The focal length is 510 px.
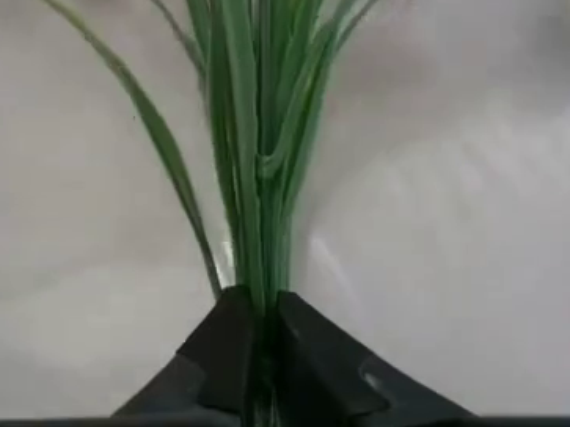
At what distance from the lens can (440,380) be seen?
13.1 centimetres

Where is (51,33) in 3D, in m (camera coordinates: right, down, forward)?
(-0.075, -0.058, 0.155)

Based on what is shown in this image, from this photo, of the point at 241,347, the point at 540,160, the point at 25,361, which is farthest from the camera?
the point at 540,160

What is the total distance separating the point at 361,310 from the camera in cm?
13.5

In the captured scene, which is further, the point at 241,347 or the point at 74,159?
the point at 74,159

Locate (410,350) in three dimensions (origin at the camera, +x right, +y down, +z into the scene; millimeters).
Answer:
(31, 35, 132)

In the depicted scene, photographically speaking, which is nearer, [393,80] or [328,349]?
[328,349]

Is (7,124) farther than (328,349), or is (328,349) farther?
(7,124)

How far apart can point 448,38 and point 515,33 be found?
0.063 ft

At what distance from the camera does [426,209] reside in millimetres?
143

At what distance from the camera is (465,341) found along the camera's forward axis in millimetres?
134

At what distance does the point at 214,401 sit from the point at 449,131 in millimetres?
114

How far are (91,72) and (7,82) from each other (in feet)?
0.09

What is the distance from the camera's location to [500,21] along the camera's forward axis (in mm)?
160

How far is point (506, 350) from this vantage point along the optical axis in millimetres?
133

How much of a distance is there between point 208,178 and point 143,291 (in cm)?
3.6

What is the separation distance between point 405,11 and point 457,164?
50mm

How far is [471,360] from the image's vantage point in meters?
0.13

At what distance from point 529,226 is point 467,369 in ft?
0.14

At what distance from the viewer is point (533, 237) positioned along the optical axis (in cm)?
14.2

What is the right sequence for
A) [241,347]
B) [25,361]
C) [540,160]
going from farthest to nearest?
[540,160], [25,361], [241,347]

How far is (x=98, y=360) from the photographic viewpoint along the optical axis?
0.13 metres

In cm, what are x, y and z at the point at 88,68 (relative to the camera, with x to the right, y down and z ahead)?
(-6.0, -4.5, 15.0)
